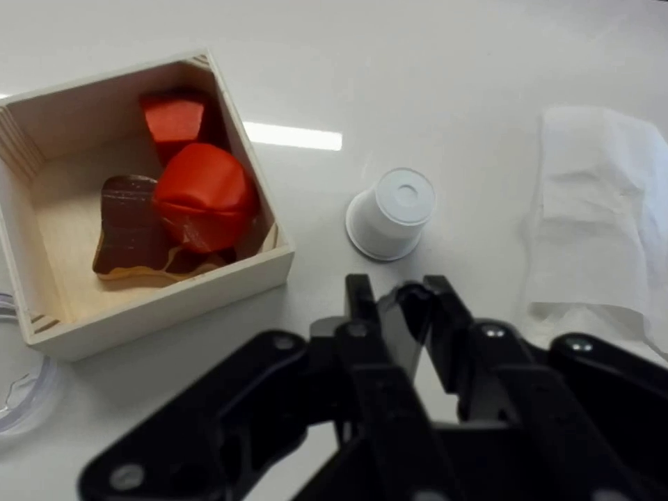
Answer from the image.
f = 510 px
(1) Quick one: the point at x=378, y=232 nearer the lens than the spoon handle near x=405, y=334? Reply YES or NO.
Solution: NO
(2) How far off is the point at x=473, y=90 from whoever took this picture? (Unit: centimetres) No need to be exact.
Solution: Its depth is about 39 cm.
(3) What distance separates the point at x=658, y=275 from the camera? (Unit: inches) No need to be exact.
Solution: Roughly 14 in.
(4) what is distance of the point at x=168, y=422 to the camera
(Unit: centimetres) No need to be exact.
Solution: The depth is 9 cm.
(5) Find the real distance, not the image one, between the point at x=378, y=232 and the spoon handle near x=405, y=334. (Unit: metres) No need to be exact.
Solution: Roughly 0.14 m in a straight line.
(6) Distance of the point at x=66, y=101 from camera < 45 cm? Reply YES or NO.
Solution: YES
